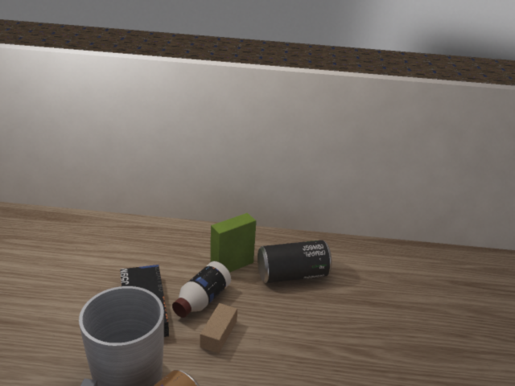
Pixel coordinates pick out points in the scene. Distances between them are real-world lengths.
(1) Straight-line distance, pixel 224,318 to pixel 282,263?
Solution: Approx. 0.151 metres
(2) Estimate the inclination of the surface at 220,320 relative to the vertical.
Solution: Approx. 90 deg
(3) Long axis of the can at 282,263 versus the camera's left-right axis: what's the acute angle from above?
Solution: Approx. 13 deg
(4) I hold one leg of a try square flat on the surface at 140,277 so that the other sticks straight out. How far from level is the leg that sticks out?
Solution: Approx. 90 deg
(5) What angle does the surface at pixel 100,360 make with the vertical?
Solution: Approx. 3 deg
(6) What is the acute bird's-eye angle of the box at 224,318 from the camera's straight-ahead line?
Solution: Approx. 18 deg
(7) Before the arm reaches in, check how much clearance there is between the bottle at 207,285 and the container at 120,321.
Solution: Approx. 0.073 metres
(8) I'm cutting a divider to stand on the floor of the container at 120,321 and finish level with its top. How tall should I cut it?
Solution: Approx. 0.117 metres
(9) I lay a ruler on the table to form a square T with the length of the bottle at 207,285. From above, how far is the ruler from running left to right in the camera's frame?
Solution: Approx. 31 deg
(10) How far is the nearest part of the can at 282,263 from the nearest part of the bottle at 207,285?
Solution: Approx. 0.058 metres
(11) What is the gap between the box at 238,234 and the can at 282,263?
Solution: Approx. 0.014 metres
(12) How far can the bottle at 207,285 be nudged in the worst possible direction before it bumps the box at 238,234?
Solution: Approx. 0.016 metres
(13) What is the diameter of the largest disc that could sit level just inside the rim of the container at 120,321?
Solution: Approx. 0.103 metres
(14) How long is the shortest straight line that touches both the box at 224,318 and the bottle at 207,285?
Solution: Approx. 0.020 metres
